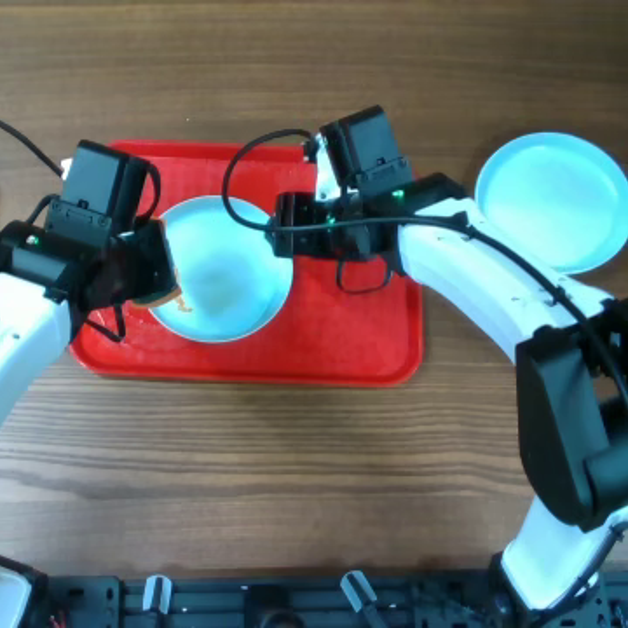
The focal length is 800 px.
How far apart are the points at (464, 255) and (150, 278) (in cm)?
28.4
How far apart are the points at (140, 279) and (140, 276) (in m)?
0.006
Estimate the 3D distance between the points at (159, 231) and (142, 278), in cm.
4.5
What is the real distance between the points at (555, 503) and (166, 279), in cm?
37.1
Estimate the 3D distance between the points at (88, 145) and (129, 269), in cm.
12.1
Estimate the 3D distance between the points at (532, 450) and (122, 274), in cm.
34.0
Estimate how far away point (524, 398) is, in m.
0.492
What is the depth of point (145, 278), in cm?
71.9
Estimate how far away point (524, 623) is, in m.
0.692
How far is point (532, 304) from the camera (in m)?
0.506
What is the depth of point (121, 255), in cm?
65.6
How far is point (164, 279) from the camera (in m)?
0.716
